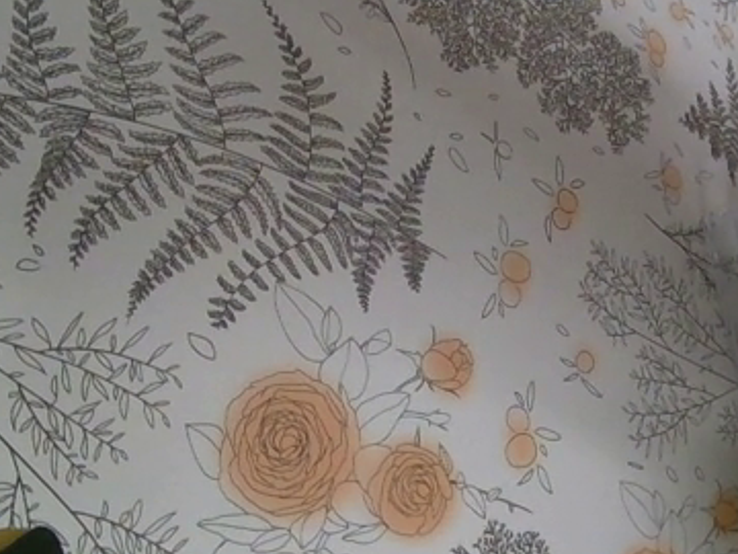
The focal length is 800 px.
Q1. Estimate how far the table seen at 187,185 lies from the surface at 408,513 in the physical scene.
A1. That's roughly 0.114 meters.

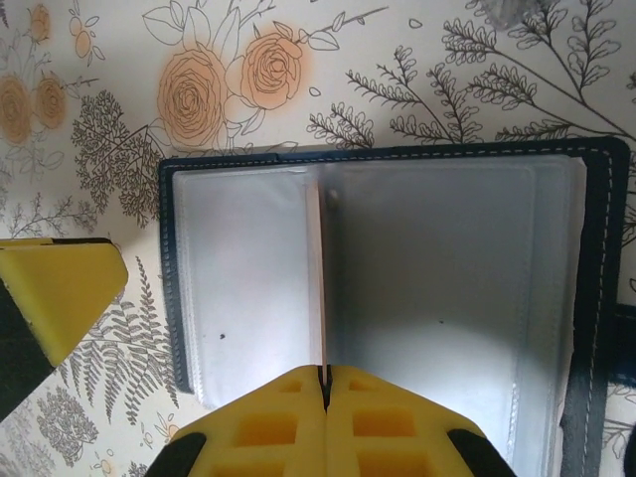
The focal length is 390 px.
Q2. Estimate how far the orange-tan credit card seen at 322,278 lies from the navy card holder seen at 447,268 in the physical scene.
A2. That's roughly 0.043 meters.

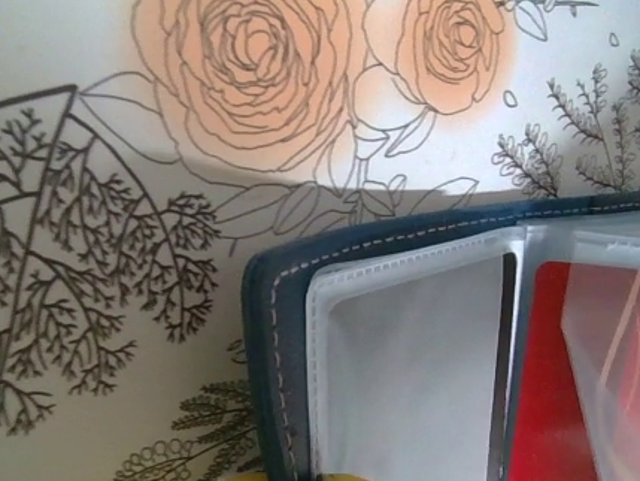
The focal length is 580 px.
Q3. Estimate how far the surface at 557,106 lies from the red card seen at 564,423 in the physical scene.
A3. That's roughly 0.071 meters.

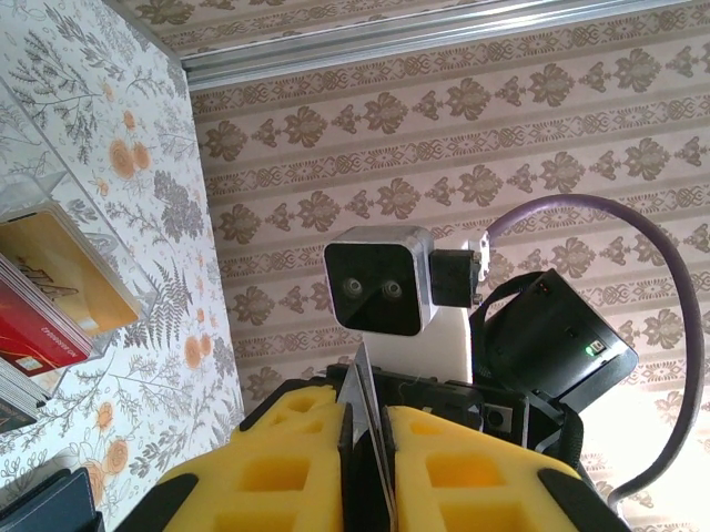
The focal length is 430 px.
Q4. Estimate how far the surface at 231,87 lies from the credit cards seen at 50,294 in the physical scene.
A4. That's roughly 0.587 meters.

